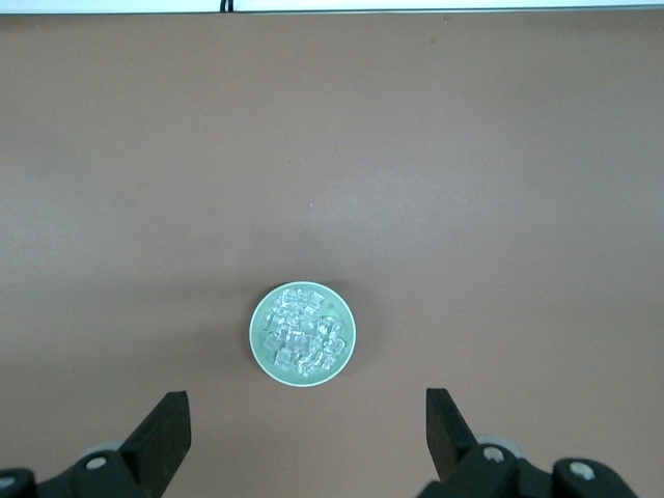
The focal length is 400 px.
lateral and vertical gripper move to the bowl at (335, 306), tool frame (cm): 1.6 to the right and 5.9 down
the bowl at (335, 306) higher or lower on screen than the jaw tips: higher
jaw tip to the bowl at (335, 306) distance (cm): 37.7
